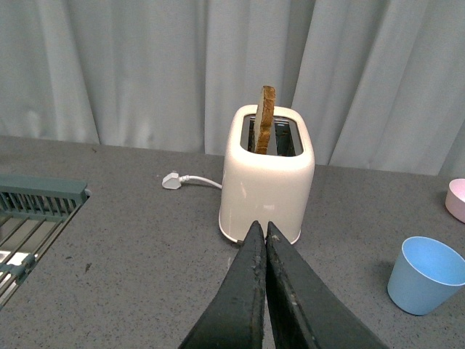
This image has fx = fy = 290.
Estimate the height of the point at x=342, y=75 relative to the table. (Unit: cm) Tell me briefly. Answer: Measured up from the table, the point at x=342, y=75 is at 21.4 cm.
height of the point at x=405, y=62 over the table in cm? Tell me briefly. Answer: Relative to the table, the height of the point at x=405, y=62 is 25.2 cm.
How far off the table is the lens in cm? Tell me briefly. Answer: The camera is 35.1 cm above the table.
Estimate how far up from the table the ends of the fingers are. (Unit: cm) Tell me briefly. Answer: The tool tip's height over the table is 28.1 cm.
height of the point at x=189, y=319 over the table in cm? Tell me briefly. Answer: Measured up from the table, the point at x=189, y=319 is at 0.0 cm.
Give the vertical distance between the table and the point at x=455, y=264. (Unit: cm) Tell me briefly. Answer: The point at x=455, y=264 is 7.3 cm above the table.
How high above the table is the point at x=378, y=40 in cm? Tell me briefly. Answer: Measured up from the table, the point at x=378, y=40 is at 28.6 cm.
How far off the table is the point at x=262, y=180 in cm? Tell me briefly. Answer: The point at x=262, y=180 is 13.6 cm above the table.
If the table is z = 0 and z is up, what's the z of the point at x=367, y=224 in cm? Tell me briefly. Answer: Relative to the table, the height of the point at x=367, y=224 is 0.0 cm.
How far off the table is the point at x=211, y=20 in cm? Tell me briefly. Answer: The point at x=211, y=20 is 29.6 cm above the table.
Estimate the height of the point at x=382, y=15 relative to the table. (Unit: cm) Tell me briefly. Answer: Relative to the table, the height of the point at x=382, y=15 is 32.6 cm.
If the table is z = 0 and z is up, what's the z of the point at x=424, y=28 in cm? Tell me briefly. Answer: The point at x=424, y=28 is 31.0 cm above the table.
